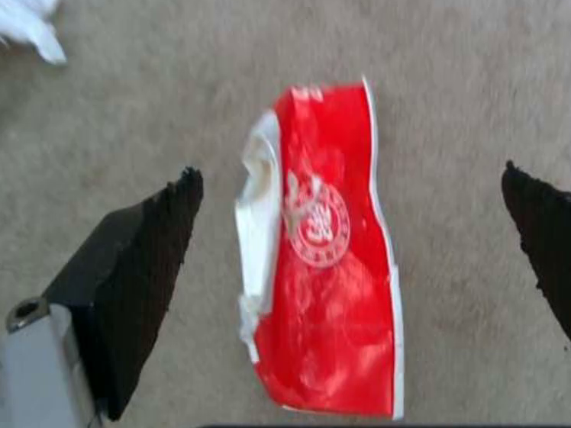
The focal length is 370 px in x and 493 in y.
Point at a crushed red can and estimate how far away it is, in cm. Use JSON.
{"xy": [320, 299], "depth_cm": 21.3}
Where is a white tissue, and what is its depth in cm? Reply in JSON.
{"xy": [0, 7], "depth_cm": 27.6}
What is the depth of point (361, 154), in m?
0.247
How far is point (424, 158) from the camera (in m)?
0.272
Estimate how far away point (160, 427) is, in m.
0.223
